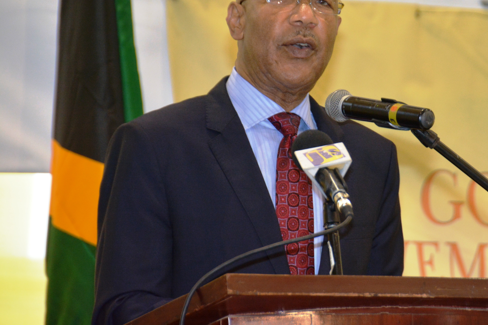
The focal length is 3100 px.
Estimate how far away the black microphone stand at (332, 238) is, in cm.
438.9
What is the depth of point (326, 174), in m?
4.405
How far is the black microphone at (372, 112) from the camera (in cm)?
451.0
